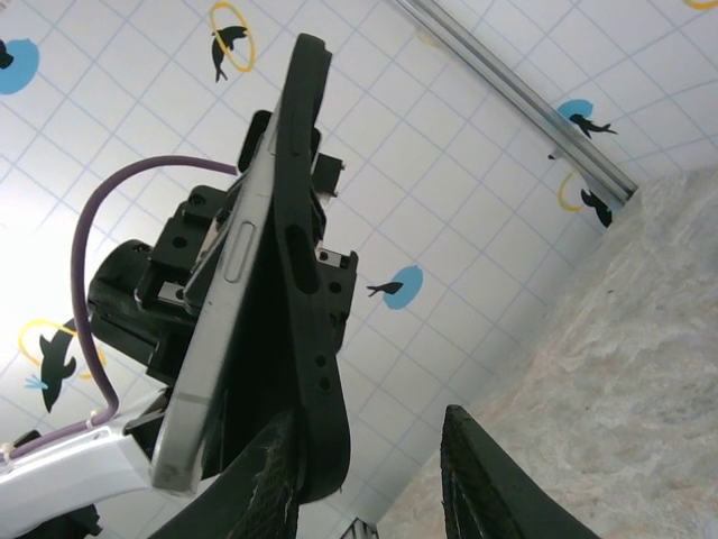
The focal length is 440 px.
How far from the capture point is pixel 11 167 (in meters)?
0.671

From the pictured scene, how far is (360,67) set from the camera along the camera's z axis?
723 mm

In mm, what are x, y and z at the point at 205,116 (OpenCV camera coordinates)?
(-252, -246, 700)

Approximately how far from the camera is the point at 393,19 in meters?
0.725

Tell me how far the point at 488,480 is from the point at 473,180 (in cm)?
73.6

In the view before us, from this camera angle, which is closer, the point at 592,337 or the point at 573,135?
the point at 592,337

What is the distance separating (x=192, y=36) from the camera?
0.692m

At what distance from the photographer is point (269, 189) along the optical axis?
0.112m

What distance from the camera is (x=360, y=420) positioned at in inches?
29.38

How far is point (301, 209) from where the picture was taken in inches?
4.31

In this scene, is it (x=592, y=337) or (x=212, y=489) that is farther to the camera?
(x=592, y=337)

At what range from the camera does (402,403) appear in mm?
753

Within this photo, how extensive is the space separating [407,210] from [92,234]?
50.8 centimetres

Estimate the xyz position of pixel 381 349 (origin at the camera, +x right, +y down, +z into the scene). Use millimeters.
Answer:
(32, 135, 747)

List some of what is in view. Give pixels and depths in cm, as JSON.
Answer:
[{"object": "black case", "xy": [303, 225], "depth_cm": 10.7}]

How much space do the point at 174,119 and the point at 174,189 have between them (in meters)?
0.110

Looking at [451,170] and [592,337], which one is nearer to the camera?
[592,337]

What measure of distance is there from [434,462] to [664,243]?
446 mm
